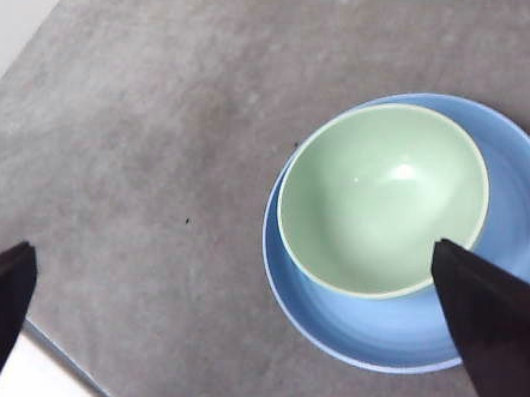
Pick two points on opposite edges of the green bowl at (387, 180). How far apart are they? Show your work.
Actual span ≈ 13.4 cm
Edge pixels: (278, 201), (487, 201)
Apparent span = 487 − 278 = 209 px
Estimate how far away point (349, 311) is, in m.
0.38
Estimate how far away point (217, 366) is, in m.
0.41
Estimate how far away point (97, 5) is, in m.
0.80
